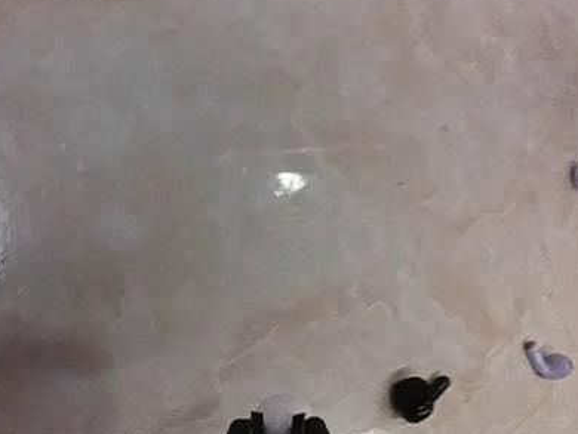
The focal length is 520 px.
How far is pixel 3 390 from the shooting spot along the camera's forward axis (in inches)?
5.07

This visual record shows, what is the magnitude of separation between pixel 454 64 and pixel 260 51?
0.117m

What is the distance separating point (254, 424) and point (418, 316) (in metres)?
0.132

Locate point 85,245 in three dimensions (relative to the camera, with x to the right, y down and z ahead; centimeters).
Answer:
(-6.1, 0.9, 14.9)

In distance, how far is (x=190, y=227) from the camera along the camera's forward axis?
6.61 inches

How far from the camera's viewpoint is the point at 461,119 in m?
0.251

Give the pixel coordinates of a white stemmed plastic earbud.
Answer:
(276, 405)

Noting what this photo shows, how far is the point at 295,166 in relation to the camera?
7.63 inches

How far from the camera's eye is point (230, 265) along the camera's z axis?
0.173m

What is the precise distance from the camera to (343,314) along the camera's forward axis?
192 mm

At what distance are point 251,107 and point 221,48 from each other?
2.5 cm

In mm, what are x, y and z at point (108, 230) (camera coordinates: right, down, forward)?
(-55, 5, 154)

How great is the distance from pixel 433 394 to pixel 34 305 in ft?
0.486

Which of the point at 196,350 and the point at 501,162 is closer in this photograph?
the point at 196,350

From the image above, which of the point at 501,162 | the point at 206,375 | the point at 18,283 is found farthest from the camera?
the point at 501,162

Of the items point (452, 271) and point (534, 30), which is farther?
point (534, 30)

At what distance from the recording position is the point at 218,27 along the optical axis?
0.187 meters

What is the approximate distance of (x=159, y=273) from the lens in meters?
0.160
